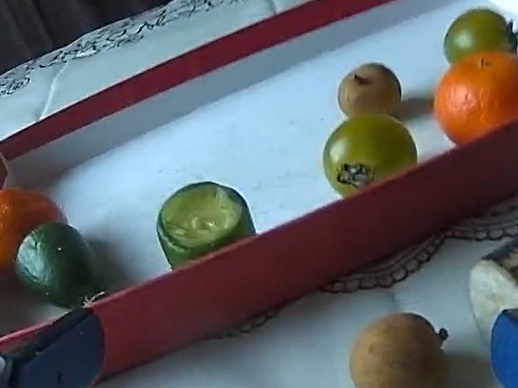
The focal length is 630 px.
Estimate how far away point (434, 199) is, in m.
0.204
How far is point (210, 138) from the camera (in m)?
0.324
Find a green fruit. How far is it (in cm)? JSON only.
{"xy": [369, 148], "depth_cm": 22.1}
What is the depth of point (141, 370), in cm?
20.0
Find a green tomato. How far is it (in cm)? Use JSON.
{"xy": [481, 31], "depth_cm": 27.7}
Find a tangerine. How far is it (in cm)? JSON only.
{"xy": [485, 91], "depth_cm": 22.3}
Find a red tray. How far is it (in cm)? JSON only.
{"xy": [109, 155], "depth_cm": 34.3}
